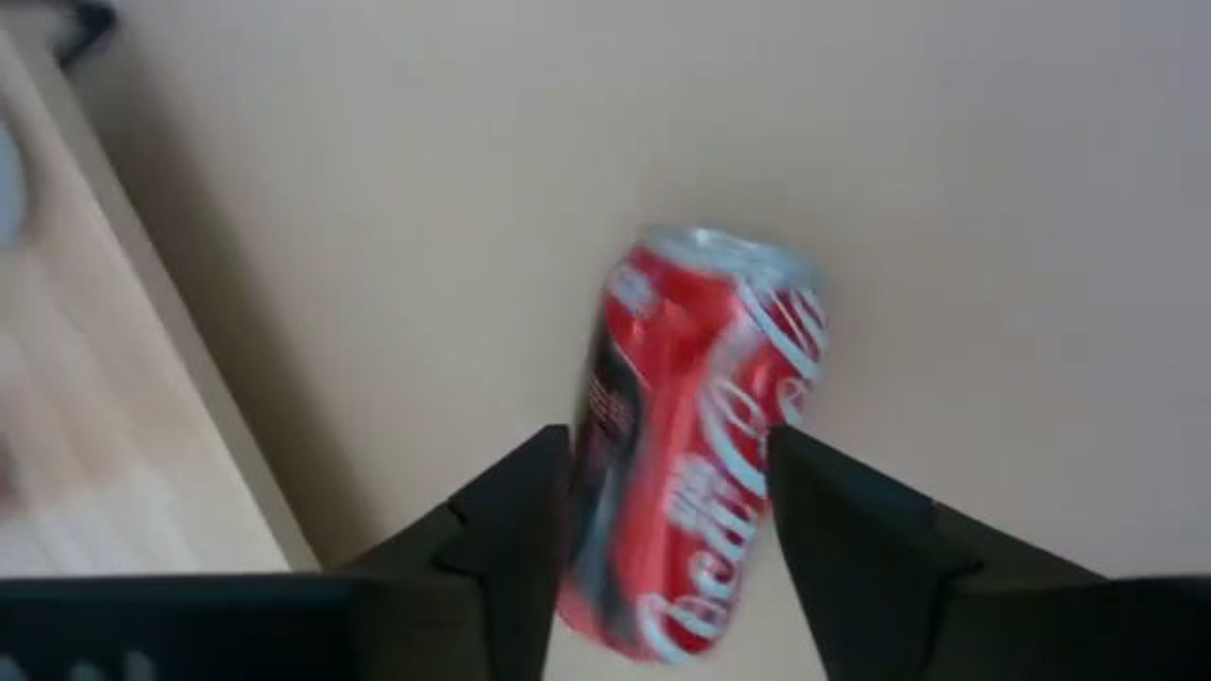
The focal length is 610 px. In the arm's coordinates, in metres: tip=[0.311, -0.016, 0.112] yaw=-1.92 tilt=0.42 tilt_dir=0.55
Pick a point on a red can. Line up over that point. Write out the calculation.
Red can: at (708, 339)
Where the gripper would land: (704, 415)
Error right in the picture ≈ 0.001 m
Error up in the picture ≈ 0.017 m
Picture right, in the arm's axes = (cos(yaw), sin(yaw)) = (cos(-1.92), sin(-1.92)) = (-0.342, -0.940)
Picture up, in the arm's axes = (-sin(yaw), cos(yaw)) = (0.940, -0.342)
Move = error right × picture right + error up × picture up = 0.001 × (-0.342, -0.940) + 0.017 × (0.940, -0.342) = (0.016, -0.007) m
Target = tip + move = (0.311, -0.016) + (0.016, -0.007) = (0.327, -0.023) m
Length of the move = √(0.016² + (-0.007)²) = 0.017 m
Lined up to begin with (within 0.02 m)? 0.017 < 0.02, so yes
